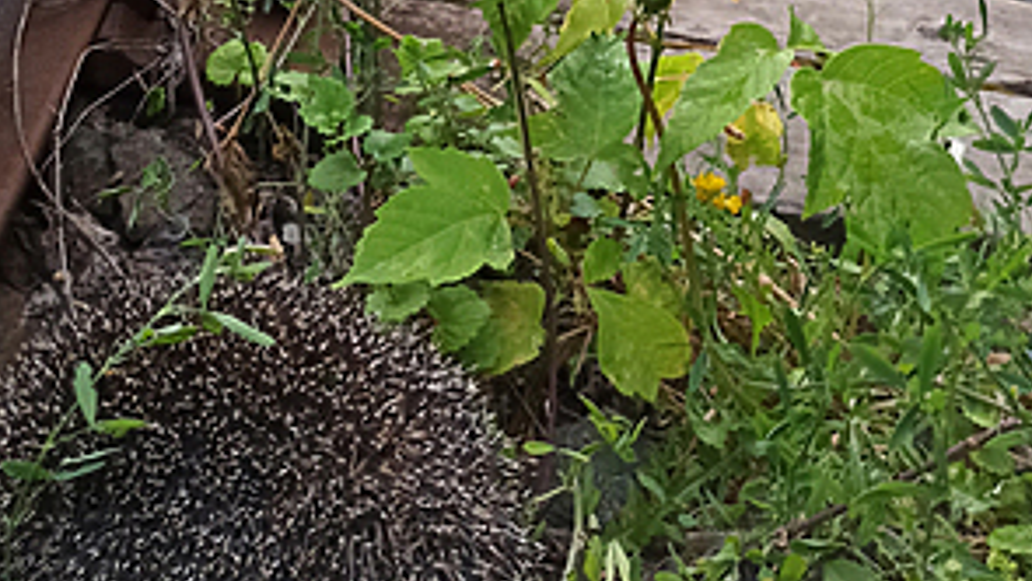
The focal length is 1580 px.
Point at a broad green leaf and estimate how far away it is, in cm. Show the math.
Location: (883, 145)
Opposite edges: (841, 54), (925, 239)
Size in the image = √((925 − 841)² + (239 − 54)²) = 203 px
Real size ≈ 7.9 cm
Distance from the camera = focal length × real size ÷ size in the image = 1580 × 7.9 ÷ 203 = 61.5 cm
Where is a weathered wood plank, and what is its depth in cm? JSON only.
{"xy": [1009, 47], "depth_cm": 91.2}
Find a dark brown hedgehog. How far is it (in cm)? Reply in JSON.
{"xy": [274, 554], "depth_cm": 58.6}
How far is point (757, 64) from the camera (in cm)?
60.5
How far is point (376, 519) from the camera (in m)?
0.592
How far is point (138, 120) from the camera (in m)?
0.790
